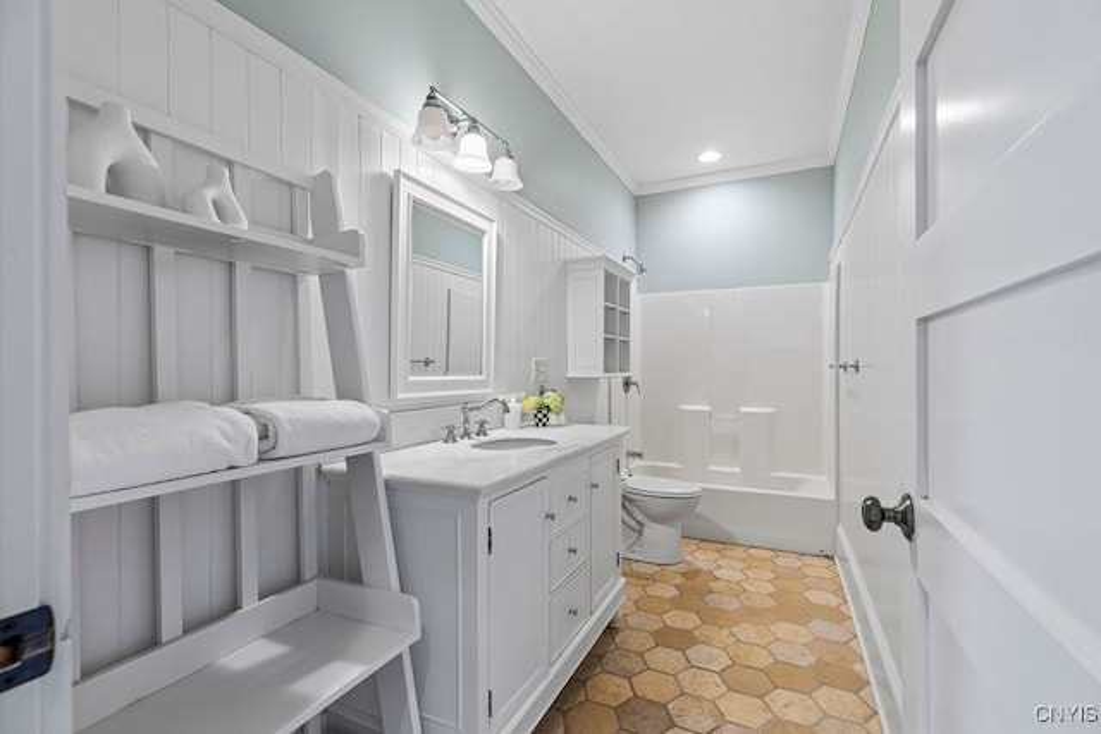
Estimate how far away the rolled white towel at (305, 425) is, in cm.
101.8
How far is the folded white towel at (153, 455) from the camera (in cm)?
77.3
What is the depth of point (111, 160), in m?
0.875
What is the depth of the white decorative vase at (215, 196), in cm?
103.1
